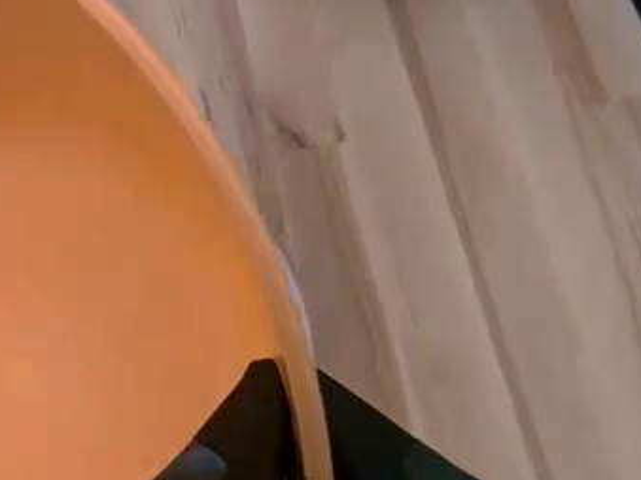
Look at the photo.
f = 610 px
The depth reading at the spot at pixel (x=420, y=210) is 341 mm.
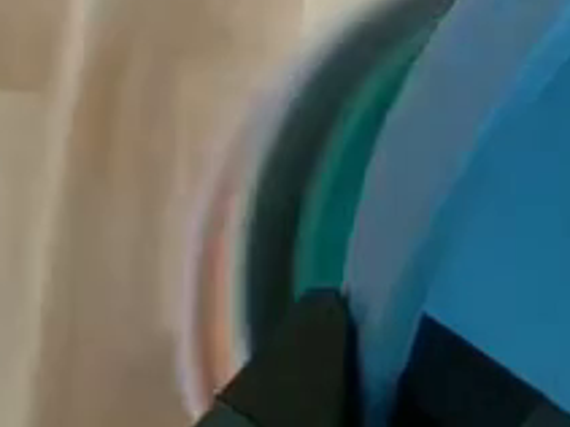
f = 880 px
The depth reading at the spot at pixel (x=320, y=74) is 199 mm.
